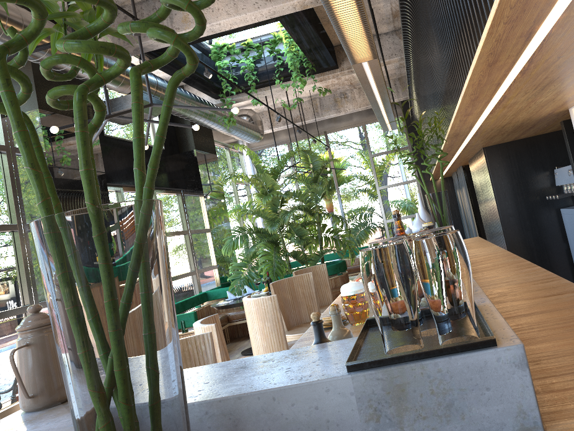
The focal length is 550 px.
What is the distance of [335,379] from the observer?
1.01 metres

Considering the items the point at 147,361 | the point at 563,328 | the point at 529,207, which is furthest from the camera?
the point at 529,207

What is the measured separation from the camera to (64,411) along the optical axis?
1.27 m

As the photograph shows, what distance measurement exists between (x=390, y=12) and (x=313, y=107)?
474 centimetres

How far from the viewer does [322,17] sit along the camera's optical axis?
776 cm

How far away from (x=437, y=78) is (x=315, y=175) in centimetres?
518

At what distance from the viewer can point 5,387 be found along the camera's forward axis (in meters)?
5.40

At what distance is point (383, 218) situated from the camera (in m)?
13.1

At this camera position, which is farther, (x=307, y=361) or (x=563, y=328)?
(x=563, y=328)

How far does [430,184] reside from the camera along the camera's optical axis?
12651mm

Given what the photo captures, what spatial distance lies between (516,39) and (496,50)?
0.36 ft

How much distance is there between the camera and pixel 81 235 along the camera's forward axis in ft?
2.76

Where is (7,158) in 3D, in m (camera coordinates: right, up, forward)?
(-2.83, 0.59, 5.85)

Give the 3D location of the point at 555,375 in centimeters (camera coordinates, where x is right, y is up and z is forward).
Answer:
(58, -35, 118)

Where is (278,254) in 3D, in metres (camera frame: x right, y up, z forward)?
(-0.13, -0.66, 9.54)

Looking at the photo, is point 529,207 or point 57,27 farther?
point 529,207

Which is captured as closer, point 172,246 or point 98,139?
point 98,139

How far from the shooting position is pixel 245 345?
8.58m

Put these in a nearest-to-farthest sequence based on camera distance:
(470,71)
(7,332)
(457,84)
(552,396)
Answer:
(552,396) < (470,71) < (457,84) < (7,332)

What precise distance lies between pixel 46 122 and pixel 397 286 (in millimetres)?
5687

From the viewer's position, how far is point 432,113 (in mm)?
6383

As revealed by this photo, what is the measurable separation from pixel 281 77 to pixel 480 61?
275 inches

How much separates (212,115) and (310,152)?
80.4 inches
